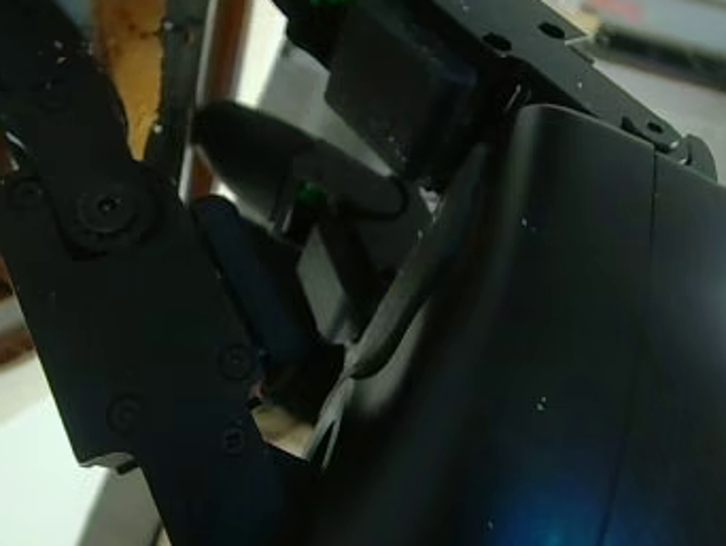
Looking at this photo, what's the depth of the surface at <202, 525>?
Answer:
Looks like 67 millimetres.
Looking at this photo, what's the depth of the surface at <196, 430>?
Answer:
Looks like 70 millimetres.
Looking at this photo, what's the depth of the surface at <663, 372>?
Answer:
Looks like 64 millimetres.
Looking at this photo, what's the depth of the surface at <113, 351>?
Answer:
Looks like 72 millimetres.
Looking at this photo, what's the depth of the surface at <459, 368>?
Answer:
Looks like 62 millimetres.
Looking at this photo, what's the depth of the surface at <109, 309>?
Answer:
Looks like 73 millimetres.
